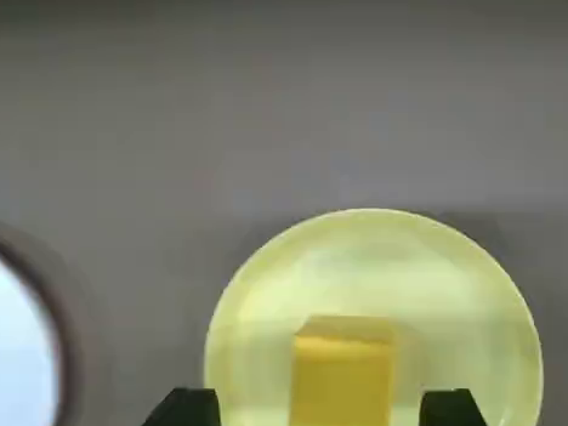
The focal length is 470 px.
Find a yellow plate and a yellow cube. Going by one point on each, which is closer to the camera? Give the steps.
Yellow plate: pixel (402, 266), depth ≈ 26.9 cm
Yellow cube: pixel (342, 353), depth ≈ 22.4 cm
Comparison: 22.4 < 26.9
Closer: yellow cube
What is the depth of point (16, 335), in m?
0.283
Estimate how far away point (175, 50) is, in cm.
27.4
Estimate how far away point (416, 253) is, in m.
0.268
